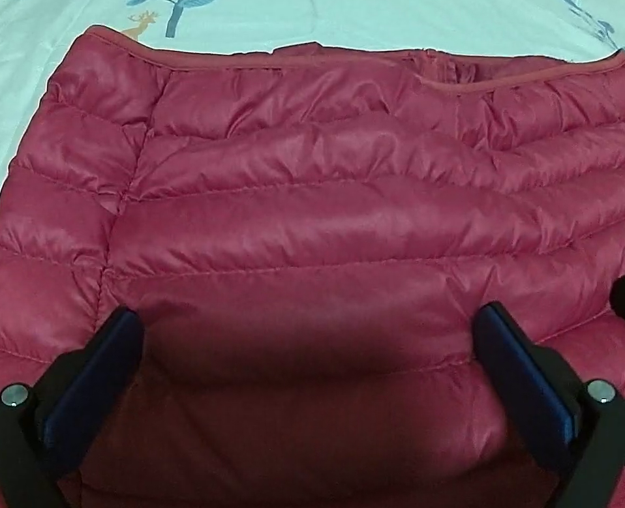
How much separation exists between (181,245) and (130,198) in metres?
0.036

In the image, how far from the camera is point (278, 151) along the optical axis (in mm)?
133

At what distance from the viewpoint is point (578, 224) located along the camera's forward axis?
0.131m

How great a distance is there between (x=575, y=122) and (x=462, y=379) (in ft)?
0.521

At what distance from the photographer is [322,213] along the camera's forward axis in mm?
120

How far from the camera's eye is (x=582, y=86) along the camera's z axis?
18.5 cm

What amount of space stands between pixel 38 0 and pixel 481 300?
530 mm

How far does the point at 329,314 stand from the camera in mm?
107

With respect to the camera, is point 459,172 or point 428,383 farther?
point 459,172

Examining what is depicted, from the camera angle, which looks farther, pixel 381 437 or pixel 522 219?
pixel 522 219

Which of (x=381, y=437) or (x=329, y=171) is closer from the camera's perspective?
(x=381, y=437)

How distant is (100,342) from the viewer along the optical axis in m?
0.088

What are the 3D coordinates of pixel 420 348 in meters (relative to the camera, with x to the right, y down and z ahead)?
(0.030, 0.027, 0.107)

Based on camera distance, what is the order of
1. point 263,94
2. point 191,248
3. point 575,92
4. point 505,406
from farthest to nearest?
1. point 575,92
2. point 263,94
3. point 191,248
4. point 505,406

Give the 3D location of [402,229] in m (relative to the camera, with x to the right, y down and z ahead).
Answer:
(0.027, -0.007, 0.118)

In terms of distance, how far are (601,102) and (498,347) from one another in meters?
0.189

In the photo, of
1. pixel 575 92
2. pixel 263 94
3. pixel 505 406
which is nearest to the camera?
pixel 505 406

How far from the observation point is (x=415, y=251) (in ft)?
0.389

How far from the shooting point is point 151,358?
106 millimetres

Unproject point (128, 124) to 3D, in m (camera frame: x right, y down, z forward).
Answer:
(-0.079, -0.053, 0.152)

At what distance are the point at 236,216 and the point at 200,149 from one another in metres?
0.037

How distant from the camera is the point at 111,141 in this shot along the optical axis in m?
0.147
